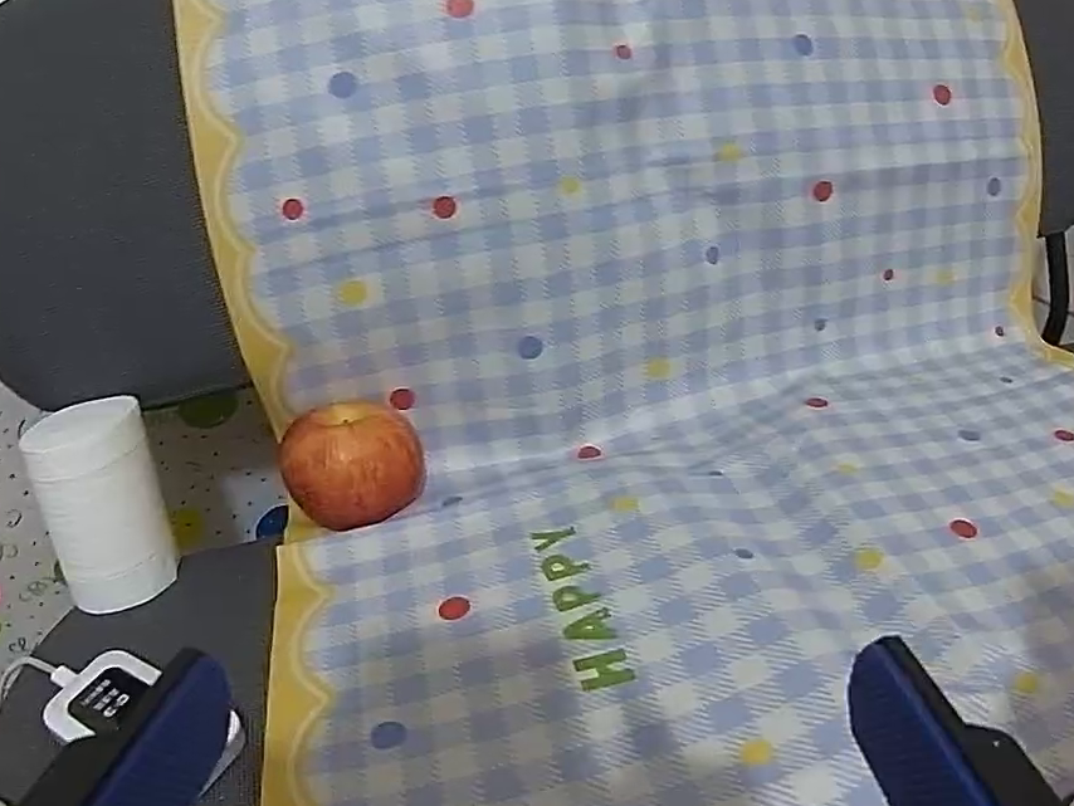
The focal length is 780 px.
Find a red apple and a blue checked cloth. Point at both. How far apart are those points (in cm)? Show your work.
Red apple: pixel (354, 465), depth ≈ 41.2 cm
Blue checked cloth: pixel (648, 187), depth ≈ 43.8 cm
Offset across the image ≈ 23.1 cm
Depth offset = 43.8 − 41.2 = 2.6 cm
Distance = √(offset across the image² + depth offset²) = √(23.1² + 2.6²) = 23.2 cm
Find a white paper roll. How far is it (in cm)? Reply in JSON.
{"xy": [88, 460], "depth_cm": 35.5}
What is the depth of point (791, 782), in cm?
25.2
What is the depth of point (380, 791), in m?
0.283
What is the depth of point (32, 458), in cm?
34.7
